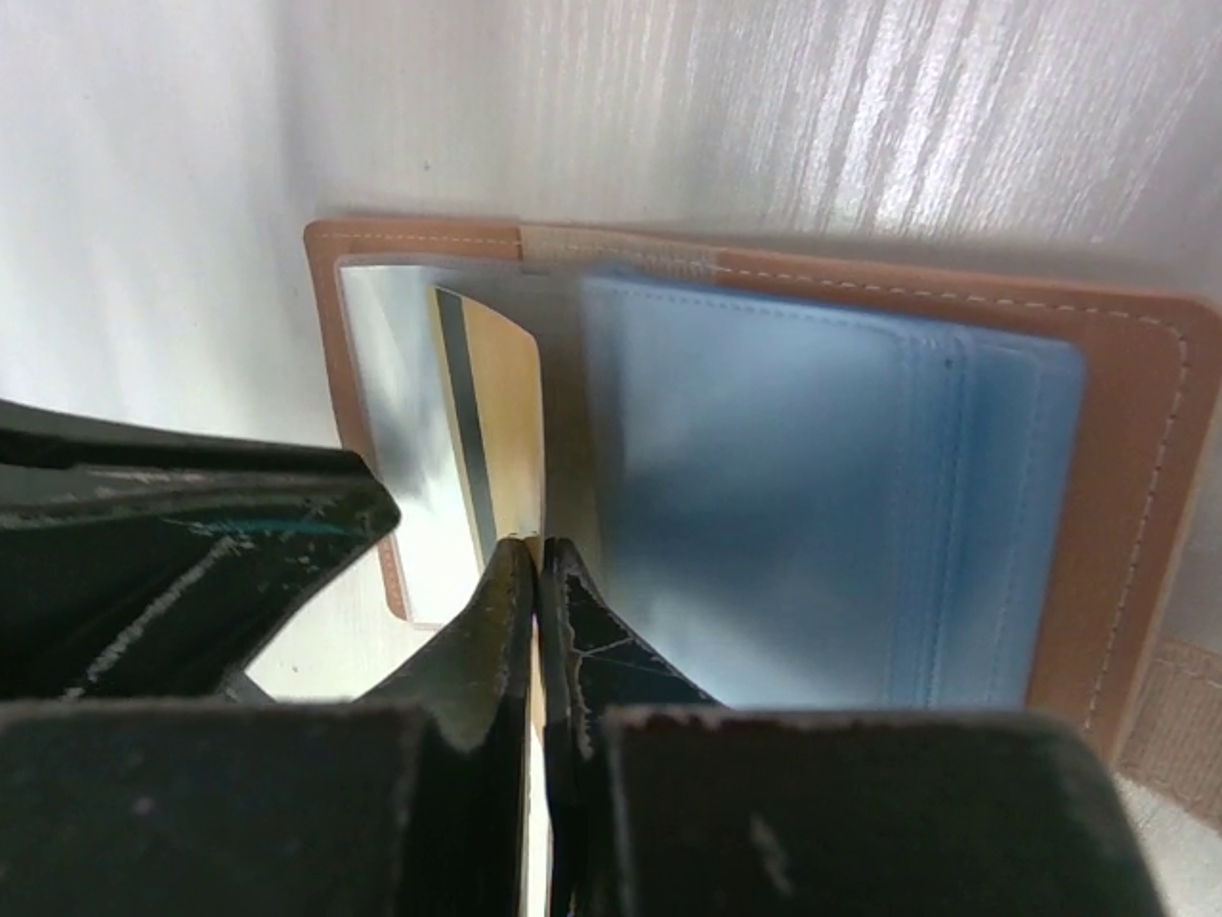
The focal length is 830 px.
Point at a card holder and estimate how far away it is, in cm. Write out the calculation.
Location: (835, 444)
Endpoints: (595, 477), (1051, 543)
Span in pixels = √((1051 − 595)² + (543 − 477)²) = 461 px
True span ≈ 7.1 cm
Depth = focal length × true span ÷ span in pixels = 830 × 7.1 ÷ 461 = 12.8 cm
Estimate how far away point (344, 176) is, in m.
0.167
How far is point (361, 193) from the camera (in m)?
0.166
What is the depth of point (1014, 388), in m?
0.101
